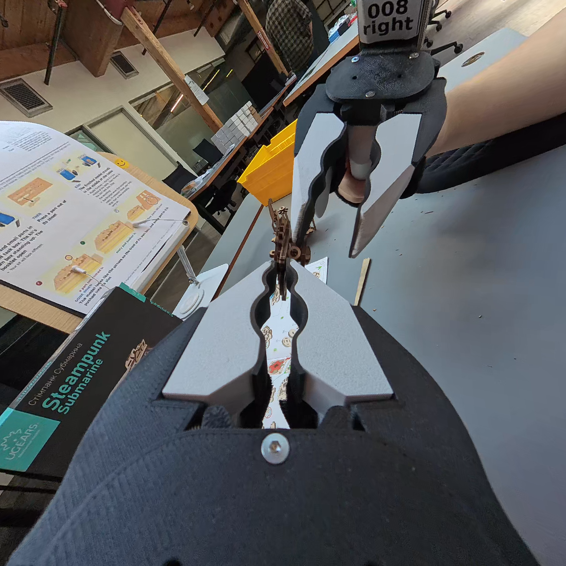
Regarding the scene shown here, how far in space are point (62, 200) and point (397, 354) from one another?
1.814 ft

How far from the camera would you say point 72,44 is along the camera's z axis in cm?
381.6

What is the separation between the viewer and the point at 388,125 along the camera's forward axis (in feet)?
0.510

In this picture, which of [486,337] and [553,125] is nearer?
[486,337]

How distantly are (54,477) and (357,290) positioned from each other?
1.166ft

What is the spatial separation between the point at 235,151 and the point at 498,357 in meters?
2.918

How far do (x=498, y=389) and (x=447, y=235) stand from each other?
0.518 ft

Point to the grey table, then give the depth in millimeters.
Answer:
[459,306], 202 millimeters

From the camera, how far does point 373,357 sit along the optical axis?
7.4cm

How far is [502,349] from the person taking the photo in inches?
6.58

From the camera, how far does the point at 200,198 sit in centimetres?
252.8

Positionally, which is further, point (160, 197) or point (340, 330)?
point (160, 197)

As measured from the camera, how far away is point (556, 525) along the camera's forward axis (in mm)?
114

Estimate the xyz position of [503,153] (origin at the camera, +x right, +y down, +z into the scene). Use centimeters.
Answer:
(23.6, -13.9, 25.5)

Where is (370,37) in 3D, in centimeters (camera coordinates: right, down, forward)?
(6.3, -17.6, 17.1)

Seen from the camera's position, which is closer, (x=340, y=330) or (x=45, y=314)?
(x=340, y=330)

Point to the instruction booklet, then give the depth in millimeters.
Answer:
[277,337], 312 millimeters

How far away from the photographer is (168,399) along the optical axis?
64mm

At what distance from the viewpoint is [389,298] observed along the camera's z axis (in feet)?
0.816
